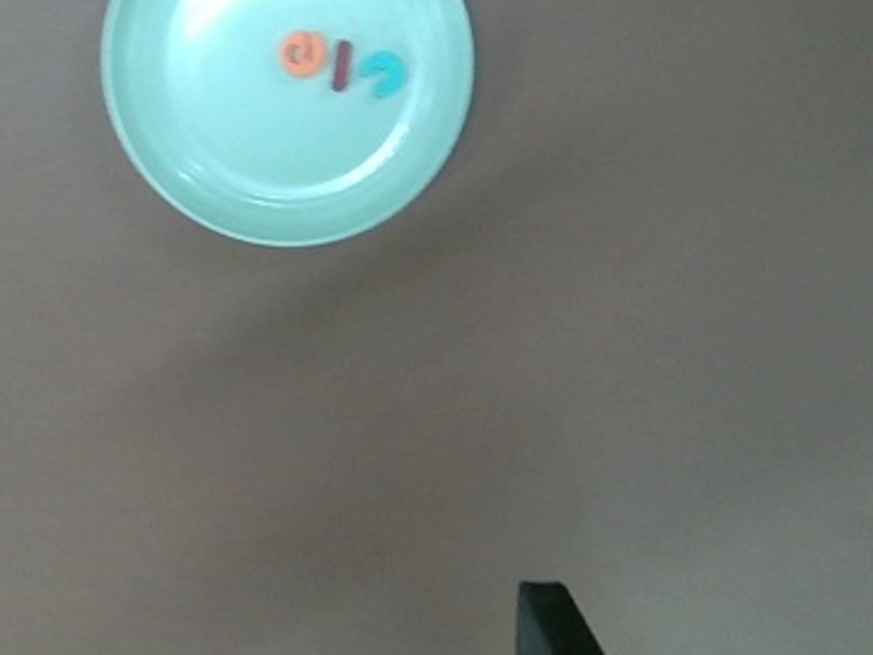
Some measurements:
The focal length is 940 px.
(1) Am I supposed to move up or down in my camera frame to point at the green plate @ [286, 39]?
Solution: Up
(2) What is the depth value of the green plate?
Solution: 51.5 centimeters
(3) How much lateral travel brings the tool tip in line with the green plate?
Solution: Right by 0.1 centimeters
